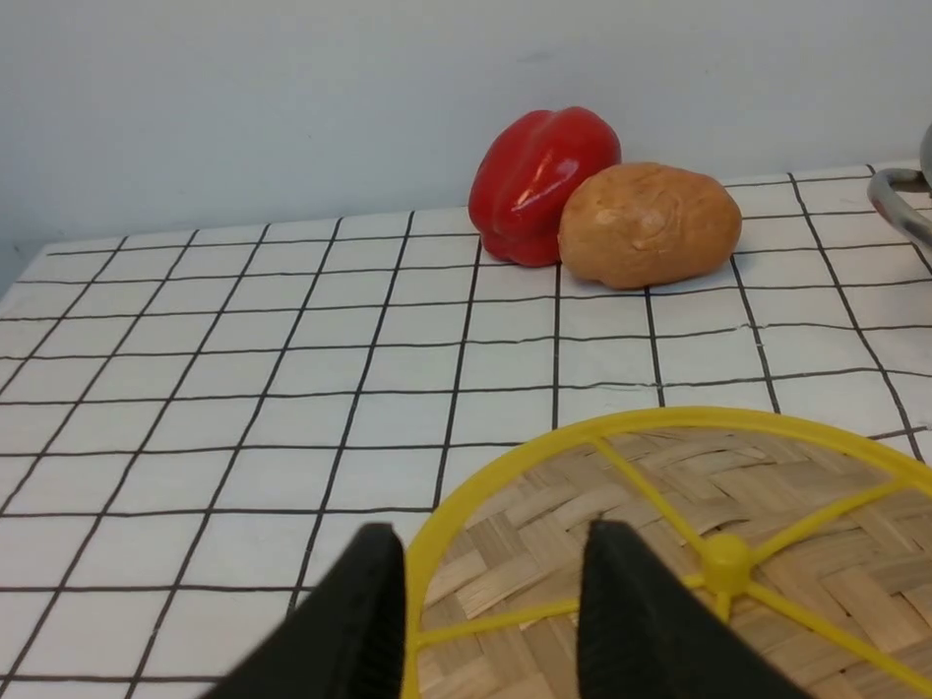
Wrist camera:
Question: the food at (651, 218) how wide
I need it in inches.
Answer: ~2.3 inches

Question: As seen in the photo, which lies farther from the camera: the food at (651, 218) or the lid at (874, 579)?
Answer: the food

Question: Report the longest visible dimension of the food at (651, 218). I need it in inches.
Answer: ~3.4 inches

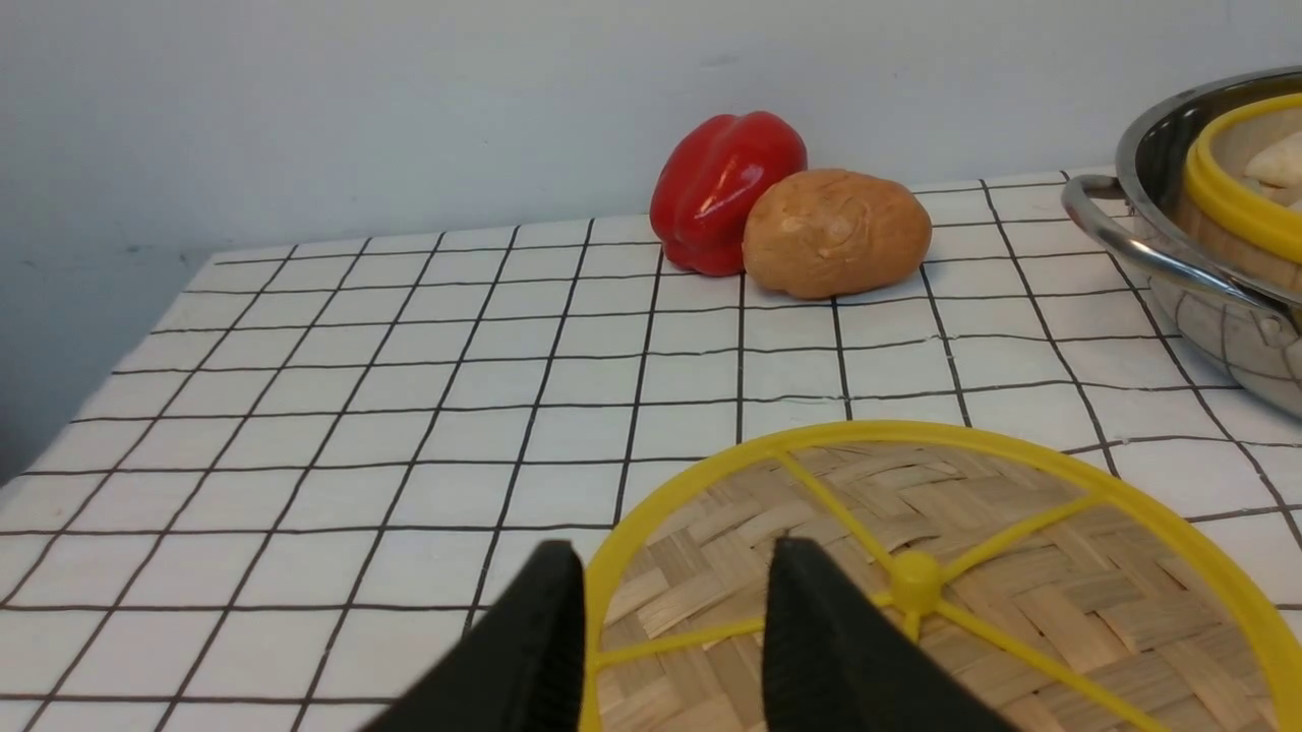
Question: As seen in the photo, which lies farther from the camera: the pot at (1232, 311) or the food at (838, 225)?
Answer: the food

